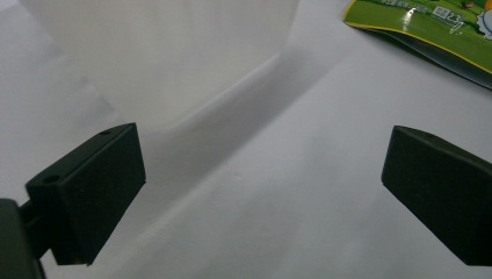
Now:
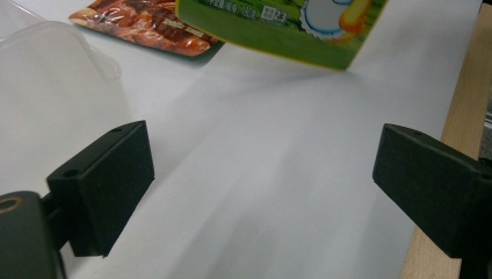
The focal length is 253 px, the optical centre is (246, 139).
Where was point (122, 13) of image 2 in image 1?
out of view
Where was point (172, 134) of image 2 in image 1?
[316, 48]
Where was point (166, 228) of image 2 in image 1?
[323, 119]
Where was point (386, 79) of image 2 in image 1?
out of view
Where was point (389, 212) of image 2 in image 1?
out of view
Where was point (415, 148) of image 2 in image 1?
on the gripper
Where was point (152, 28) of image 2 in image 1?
out of view
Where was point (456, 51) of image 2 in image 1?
out of view
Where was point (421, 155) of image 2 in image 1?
on the gripper
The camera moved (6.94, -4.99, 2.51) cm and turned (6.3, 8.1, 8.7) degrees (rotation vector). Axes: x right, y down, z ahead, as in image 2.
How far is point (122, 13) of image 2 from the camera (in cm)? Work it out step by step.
In image 1: out of view, so can't triangulate
Depth by eye ≈ 26.0 cm
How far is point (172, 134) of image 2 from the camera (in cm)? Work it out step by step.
In image 1: (316, 48)
Lens distortion: small
Corrected for the turn = (316, 48) rotated by (-6.3, -8.1, -8.7) degrees = (266, 74)
Disparity in x = 266 − 172 = 94 px
Pixels from centre = 266 − 246 = 20 px
Depth = (focal length × move right − pixels from centre × move ahead) / disparity = (253 × 6.94 − 20 × 2.51) / 94 = (1755.82 − 50.2) / 94 = 1705.62 / 94 = 18.1 cm
